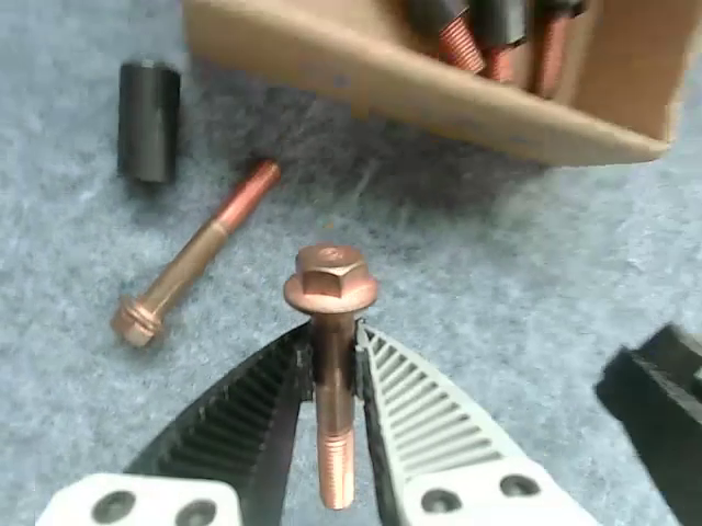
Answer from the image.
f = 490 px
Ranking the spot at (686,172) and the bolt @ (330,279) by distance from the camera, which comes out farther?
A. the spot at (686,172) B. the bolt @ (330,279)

A.

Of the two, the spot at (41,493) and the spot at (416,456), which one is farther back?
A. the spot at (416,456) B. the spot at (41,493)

B.

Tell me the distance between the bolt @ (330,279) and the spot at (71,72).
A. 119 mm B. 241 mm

A.

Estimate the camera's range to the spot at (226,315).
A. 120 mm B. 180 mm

B.

